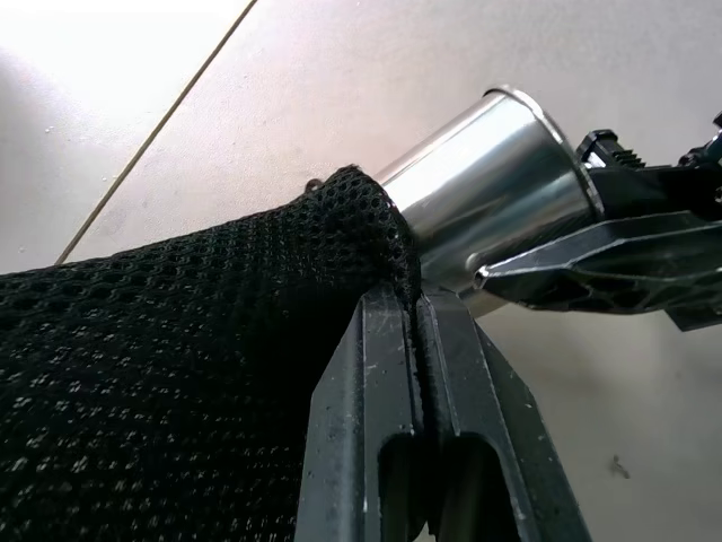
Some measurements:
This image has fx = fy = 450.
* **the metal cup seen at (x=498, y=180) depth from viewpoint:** 10 centimeters.
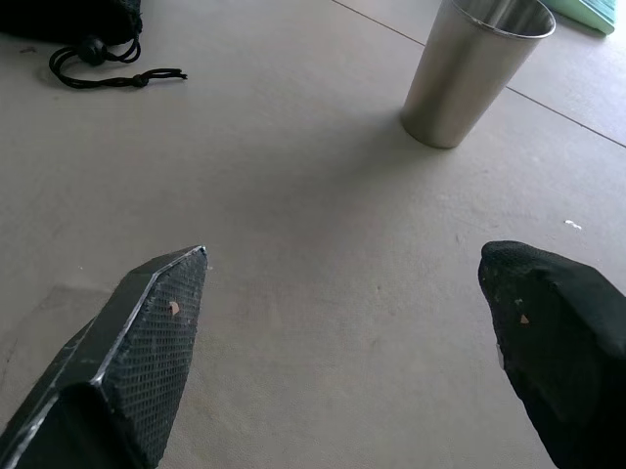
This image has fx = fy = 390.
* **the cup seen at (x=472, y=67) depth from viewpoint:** 23 centimeters.
